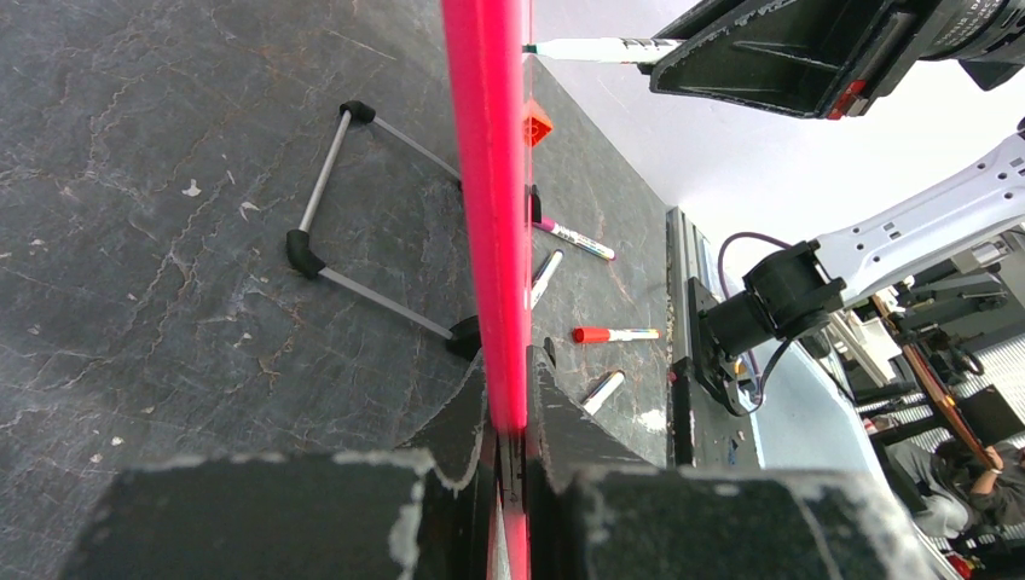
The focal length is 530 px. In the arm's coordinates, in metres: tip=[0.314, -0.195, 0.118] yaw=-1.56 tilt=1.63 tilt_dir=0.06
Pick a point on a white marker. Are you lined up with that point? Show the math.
White marker: pixel (556, 254)
Spot straight below the gripper: (333, 486)
Gap right in the image ≈ 0.141 m
Gap up in the image ≈ 0.242 m
Image right, in the arm's axes = (cos(yaw), sin(yaw)) = (cos(-1.56), sin(-1.56)) = (0.011, -1.000)
Image up, in the arm's axes = (-sin(yaw), cos(yaw)) = (1.000, 0.011)
Move = gap right × image right + gap up × image up = 0.141 × (0.011, -1.000) + 0.242 × (1.000, 0.011) = (0.244, -0.138) m
Target = tip + move = (0.314, -0.195) + (0.244, -0.138) = (0.558, -0.333) m
Distance to move = √(0.244² + (-0.138)²) = 0.280 m
Lined up (within 0.02 m)? 0.280 ≥ 0.02, so no
